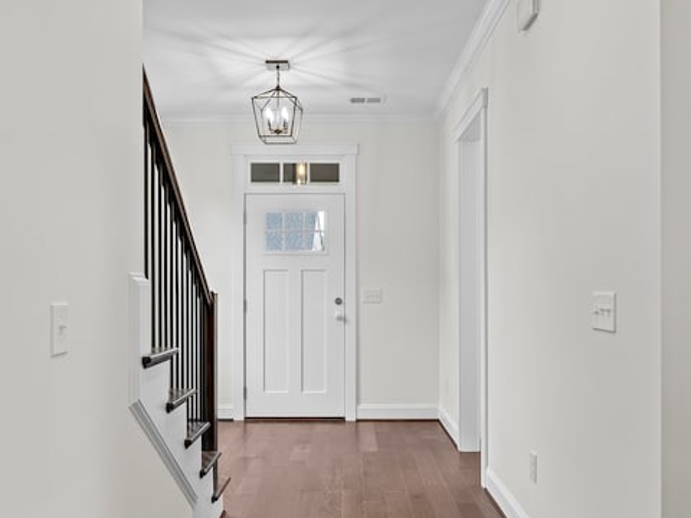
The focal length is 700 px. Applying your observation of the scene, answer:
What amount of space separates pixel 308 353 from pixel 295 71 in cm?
245

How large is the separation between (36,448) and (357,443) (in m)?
3.93

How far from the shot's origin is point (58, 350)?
1.57 m

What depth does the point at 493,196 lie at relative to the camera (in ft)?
13.0

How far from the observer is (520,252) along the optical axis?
3.34 meters

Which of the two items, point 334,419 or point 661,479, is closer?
point 661,479

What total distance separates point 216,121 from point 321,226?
4.32ft

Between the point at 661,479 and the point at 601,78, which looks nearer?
the point at 661,479

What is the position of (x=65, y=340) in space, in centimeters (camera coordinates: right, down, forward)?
(-65, 19, 161)

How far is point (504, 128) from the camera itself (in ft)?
12.0

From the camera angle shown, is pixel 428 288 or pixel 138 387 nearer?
pixel 138 387

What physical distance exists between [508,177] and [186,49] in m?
2.26

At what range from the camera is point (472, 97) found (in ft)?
14.8

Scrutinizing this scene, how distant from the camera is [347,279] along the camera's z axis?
613 cm

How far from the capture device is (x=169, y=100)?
567 cm

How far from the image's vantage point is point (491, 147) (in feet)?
13.1

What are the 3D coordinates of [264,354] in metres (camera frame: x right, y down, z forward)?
(-0.72, 0.84, 6.13)

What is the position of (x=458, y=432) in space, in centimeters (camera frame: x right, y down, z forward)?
(82, 125, 502)

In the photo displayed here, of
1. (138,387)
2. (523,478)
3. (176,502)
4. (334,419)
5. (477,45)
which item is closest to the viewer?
(138,387)

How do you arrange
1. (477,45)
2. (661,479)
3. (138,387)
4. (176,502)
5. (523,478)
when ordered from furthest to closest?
1. (477,45)
2. (523,478)
3. (176,502)
4. (138,387)
5. (661,479)

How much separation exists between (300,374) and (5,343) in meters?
4.87

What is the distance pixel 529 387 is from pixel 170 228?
5.65 ft

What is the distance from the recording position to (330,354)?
20.1 feet
